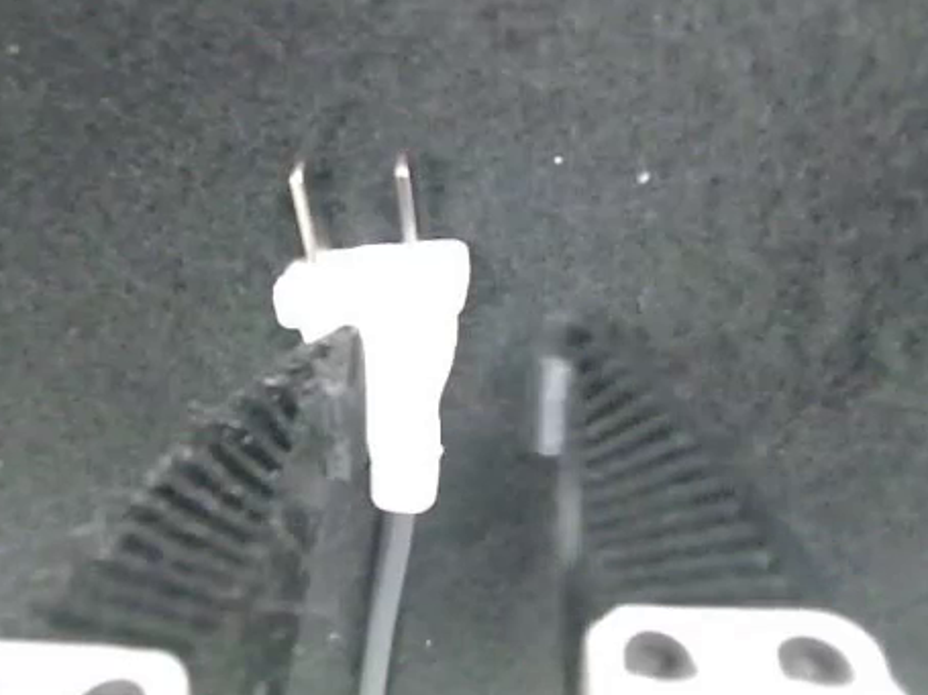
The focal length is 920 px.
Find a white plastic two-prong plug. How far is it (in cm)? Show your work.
Position in the image: (396, 290)
Edges: (278, 316), (455, 342)
Apparent size = √((455 − 278)² + (342 − 316)²) = 179 px
Real size ≈ 2.4 cm
Distance = focal length × real size ÷ apparent size = 920 × 2.4 ÷ 179 = 12.3 cm
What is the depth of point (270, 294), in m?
0.124
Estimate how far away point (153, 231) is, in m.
0.120
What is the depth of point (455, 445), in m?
0.133
